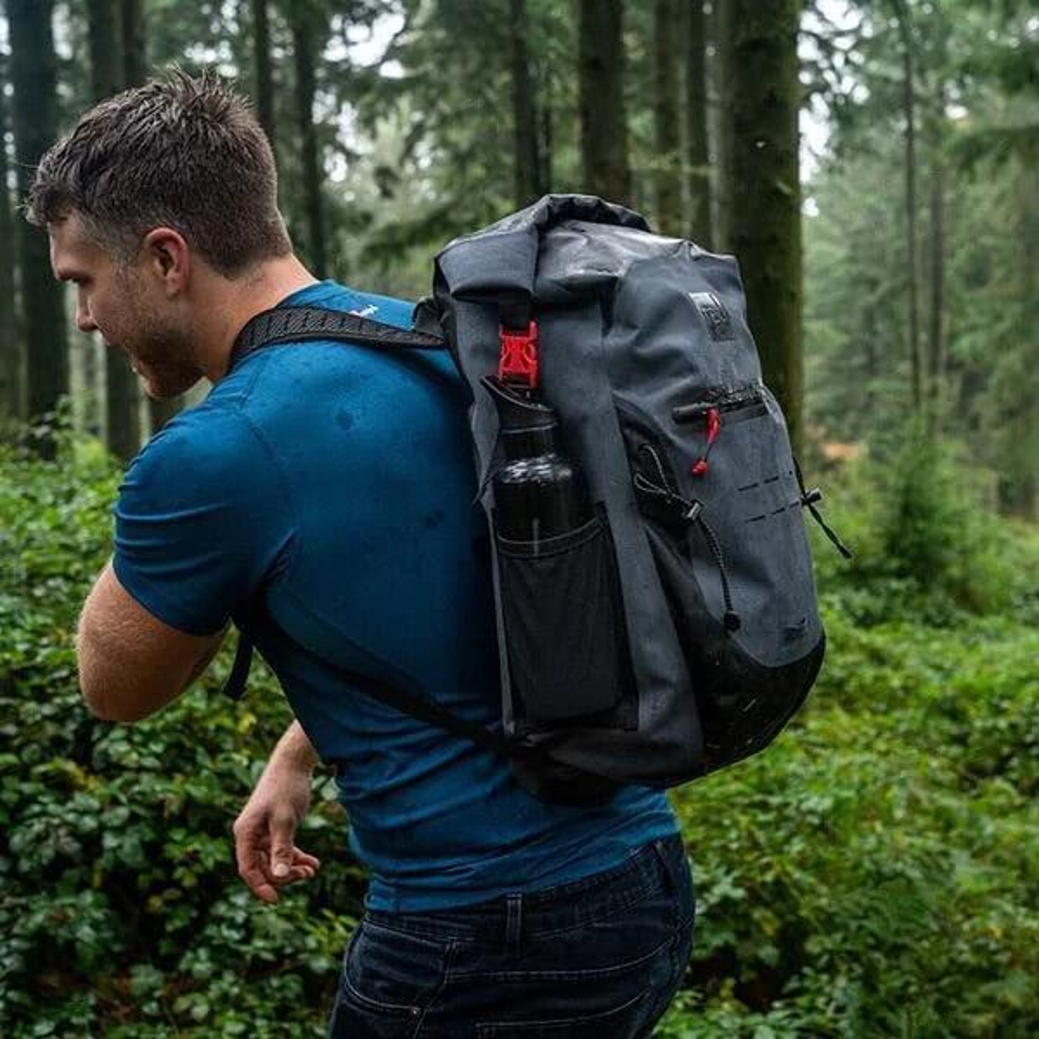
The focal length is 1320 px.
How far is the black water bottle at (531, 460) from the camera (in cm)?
189.7
